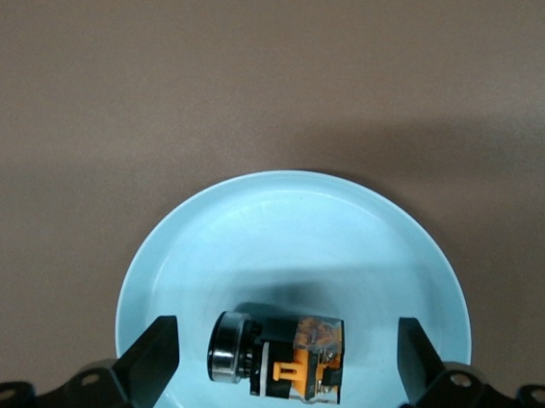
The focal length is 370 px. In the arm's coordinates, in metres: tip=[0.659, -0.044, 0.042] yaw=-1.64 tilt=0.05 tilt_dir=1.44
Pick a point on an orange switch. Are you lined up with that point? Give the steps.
Orange switch: at (279, 359)
Where the gripper would land: (296, 301)
Offset right in the picture ≈ -0.006 m
Offset up in the picture ≈ -0.017 m
Picture right, in the arm's axes = (cos(yaw), sin(yaw)) = (cos(-1.64), sin(-1.64)) = (-0.069, -0.998)
Picture up, in the arm's axes = (-sin(yaw), cos(yaw)) = (0.998, -0.069)
Move = offset right * picture right + offset up * picture up = -0.006 * (-0.069, -0.998) + (-0.017) * (0.998, -0.069) = (-0.017, 0.007) m
Goal = tip + move = (0.659, -0.044) + (-0.017, 0.007) = (0.642, -0.037) m
Length of the move = sqrt((-0.017)^2 + 0.007^2) = 0.018 m
Lined up (within 0.02 m)? 0.018 < 0.02, so yes
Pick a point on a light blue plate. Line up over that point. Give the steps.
Light blue plate: at (289, 221)
Where the gripper would land: (296, 301)
Offset right in the picture ≈ -0.002 m
Offset up in the picture ≈ 0.046 m
Picture right, in the arm's axes = (cos(yaw), sin(yaw)) = (cos(-1.64), sin(-1.64)) = (-0.069, -0.998)
Picture up, in the arm's axes = (-sin(yaw), cos(yaw)) = (0.998, -0.069)
Move = offset right * picture right + offset up * picture up = -0.002 * (-0.069, -0.998) + 0.046 * (0.998, -0.069) = (0.046, -0.001) m
Goal = tip + move = (0.659, -0.044) + (0.046, -0.001) = (0.705, -0.045) m
Length of the move = sqrt(0.046^2 + (-0.001)^2) = 0.046 m
Lined up to begin with (within 0.02 m)? 0.046 >= 0.02, so no
